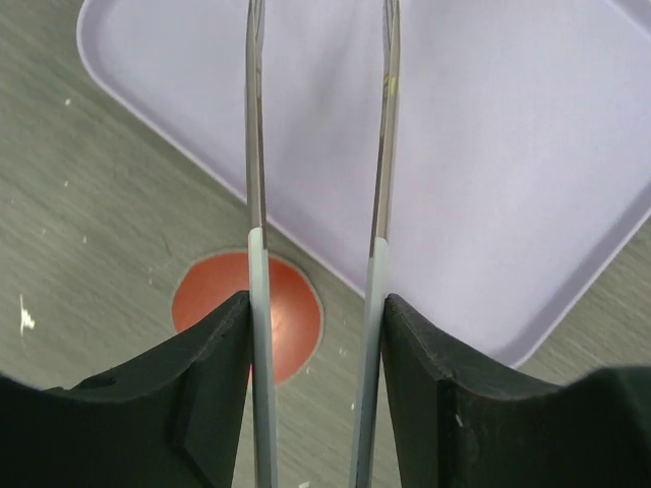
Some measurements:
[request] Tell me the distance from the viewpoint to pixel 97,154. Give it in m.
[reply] It's 0.247 m away.
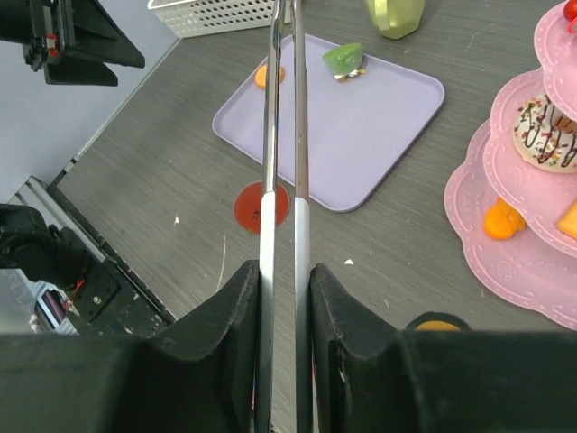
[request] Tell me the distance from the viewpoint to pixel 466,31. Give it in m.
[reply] It's 0.526 m away.
